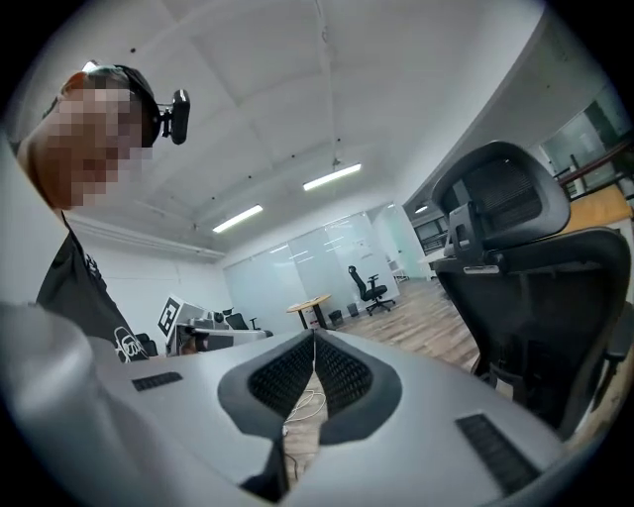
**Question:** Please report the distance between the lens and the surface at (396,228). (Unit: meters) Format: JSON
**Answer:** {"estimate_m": 4.086}

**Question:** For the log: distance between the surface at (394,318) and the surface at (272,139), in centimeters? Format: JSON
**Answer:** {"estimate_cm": 400.7}

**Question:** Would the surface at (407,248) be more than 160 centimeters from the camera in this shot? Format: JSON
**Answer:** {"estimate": true}

